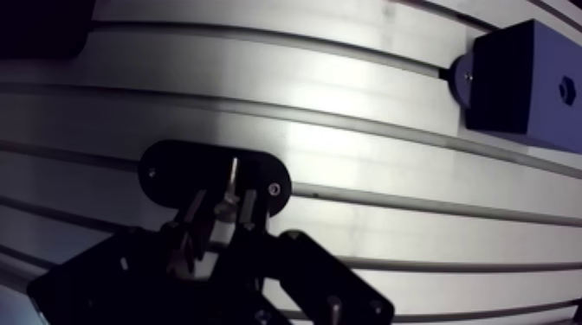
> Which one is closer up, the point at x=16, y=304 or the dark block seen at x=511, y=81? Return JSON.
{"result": "dark block seen at x=511, y=81"}
